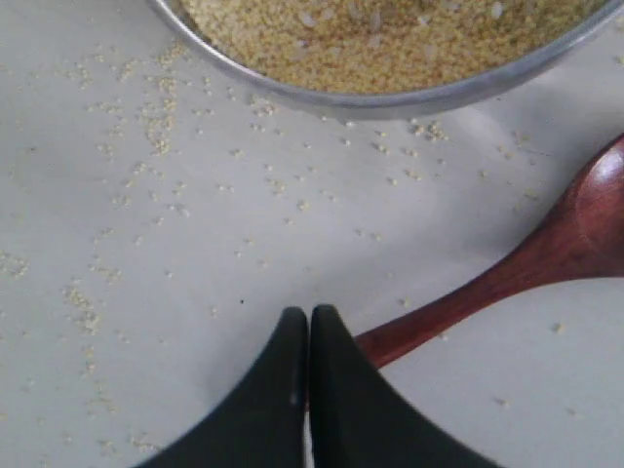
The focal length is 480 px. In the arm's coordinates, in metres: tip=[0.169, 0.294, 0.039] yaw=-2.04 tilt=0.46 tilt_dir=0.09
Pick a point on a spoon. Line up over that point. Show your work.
Spoon: at (546, 253)
Spot straight below the gripper: (339, 312)
Gap right in the picture ≈ 0.064 m
Gap up in the picture ≈ 0.022 m
Picture right, in the arm's axes = (cos(yaw), sin(yaw)) = (cos(-2.04), sin(-2.04)) = (-0.452, -0.892)
Picture up, in the arm's axes = (-sin(yaw), cos(yaw)) = (0.892, -0.452)
Move = gap right · picture right + gap up · picture up = 0.064 · (-0.452, -0.892) + 0.022 · (0.892, -0.452) = (-0.009, -0.067) m
Target = tip + move = (0.169, 0.294) + (-0.009, -0.067) = (0.160, 0.227) m
Distance to move = √((-0.009)² + (-0.067)²) = 0.068 m
Lined up before moving (within 0.02 m)? 0.068 ≥ 0.02, so no
